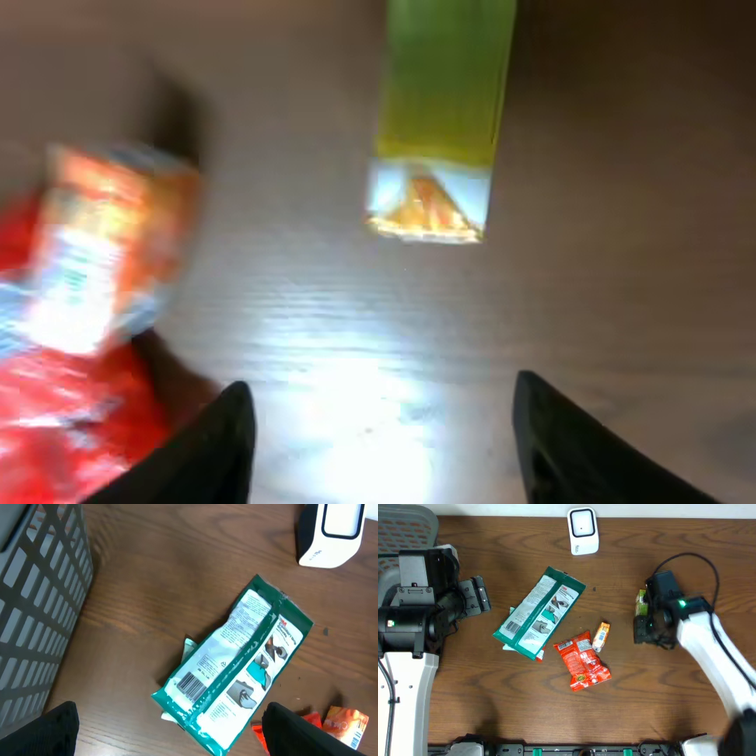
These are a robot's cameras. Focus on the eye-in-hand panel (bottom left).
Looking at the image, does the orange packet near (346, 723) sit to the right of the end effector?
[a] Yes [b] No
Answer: [a]
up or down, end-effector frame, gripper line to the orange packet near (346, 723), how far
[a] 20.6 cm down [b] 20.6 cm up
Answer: [a]
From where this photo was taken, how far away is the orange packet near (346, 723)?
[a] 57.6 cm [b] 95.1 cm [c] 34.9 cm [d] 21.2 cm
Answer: [c]
